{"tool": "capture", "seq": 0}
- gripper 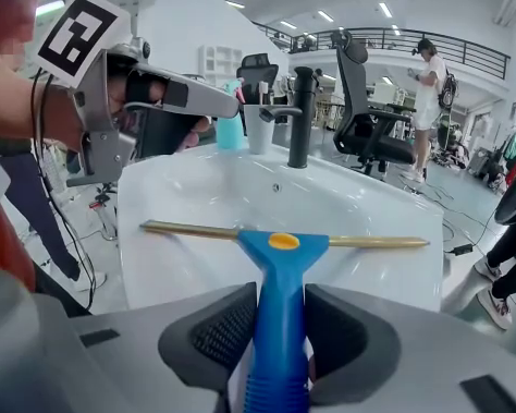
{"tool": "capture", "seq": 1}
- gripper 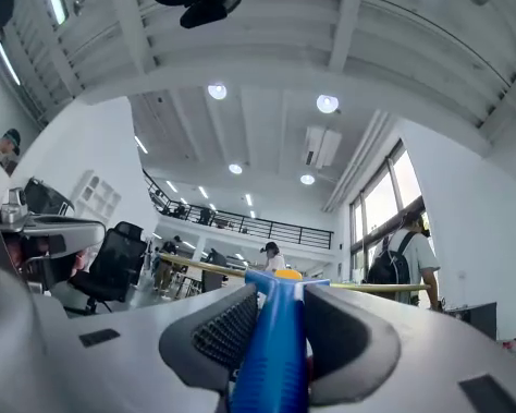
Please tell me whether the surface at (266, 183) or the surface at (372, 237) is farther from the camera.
the surface at (266, 183)

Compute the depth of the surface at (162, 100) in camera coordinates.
5.609 metres

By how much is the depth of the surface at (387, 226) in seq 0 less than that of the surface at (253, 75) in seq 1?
1.057 metres

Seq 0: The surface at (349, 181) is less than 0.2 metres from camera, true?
no

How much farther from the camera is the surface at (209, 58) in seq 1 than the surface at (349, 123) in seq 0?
0.416 metres

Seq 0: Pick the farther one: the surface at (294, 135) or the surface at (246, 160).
the surface at (246, 160)

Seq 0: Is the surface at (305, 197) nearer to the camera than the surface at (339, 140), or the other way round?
the surface at (305, 197)

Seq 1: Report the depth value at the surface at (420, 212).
2.345 metres

